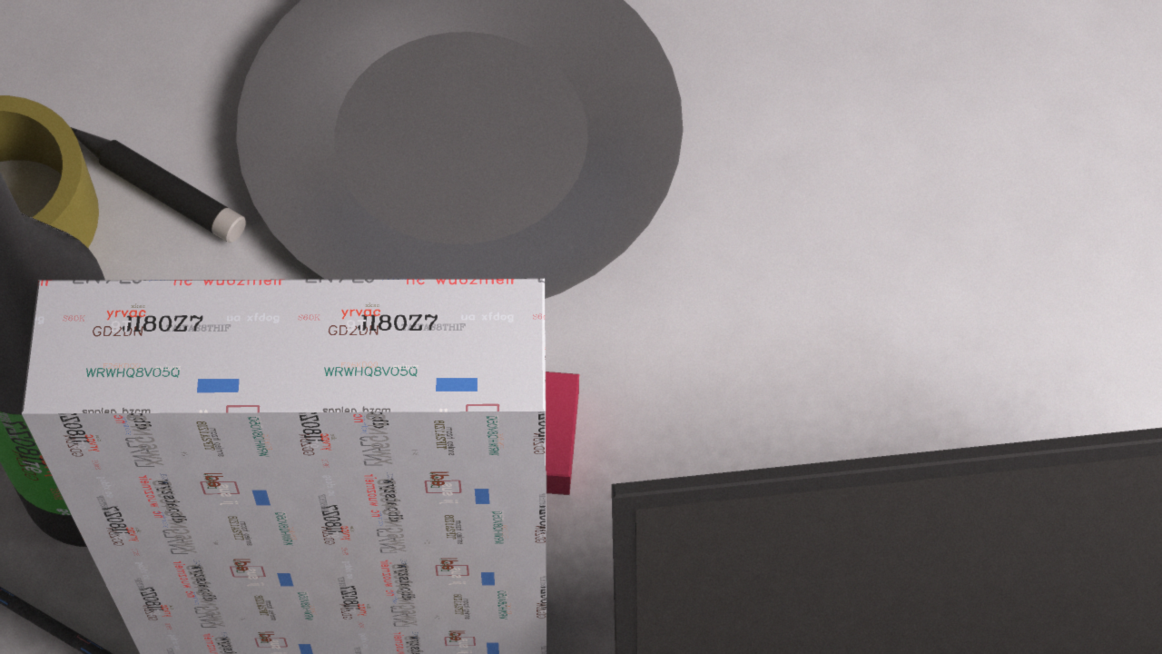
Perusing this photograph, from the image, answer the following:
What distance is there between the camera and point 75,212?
44.19 inches

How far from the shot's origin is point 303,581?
91.0cm

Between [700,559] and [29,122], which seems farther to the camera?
[29,122]

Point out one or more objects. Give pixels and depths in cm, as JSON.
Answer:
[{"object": "box", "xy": [302, 459], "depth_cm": 80.2}, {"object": "marker", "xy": [164, 186], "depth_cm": 115.5}]

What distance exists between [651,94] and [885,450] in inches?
9.43

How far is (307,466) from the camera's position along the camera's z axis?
2.650 feet

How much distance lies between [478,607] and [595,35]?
39.7 centimetres

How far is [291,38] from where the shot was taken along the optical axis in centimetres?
120.0

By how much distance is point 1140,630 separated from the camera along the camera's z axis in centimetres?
97.7

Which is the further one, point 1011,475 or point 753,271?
point 753,271

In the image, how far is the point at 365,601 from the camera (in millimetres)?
931

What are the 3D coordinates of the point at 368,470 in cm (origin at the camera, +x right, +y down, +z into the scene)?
(-8.0, 5.4, 81.1)

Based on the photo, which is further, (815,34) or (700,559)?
(815,34)

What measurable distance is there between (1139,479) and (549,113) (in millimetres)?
426

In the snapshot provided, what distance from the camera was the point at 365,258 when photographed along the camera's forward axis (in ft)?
3.73

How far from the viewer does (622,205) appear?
45.42 inches

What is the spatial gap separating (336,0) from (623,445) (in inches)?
12.32

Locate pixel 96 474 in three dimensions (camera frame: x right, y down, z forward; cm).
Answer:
(-18.3, 5.6, 81.2)
